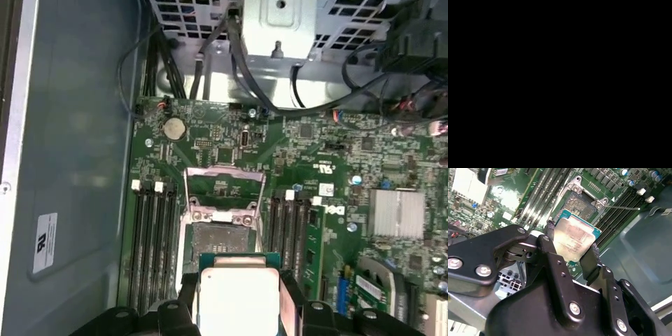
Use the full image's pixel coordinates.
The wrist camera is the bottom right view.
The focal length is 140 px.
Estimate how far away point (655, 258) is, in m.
0.17
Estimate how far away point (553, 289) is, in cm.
7.0
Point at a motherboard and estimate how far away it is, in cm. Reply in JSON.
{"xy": [512, 201], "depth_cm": 22.8}
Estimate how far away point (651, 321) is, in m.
0.08
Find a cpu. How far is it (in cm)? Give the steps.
Location: (574, 236)
Edges: (554, 227), (588, 249)
Apparent size = √((588 - 554)² + (249 - 227)²) = 40 px
True size ≈ 4.3 cm
Depth = focal length × true size / apparent size = 140 × 4.3 / 40 = 15.1 cm
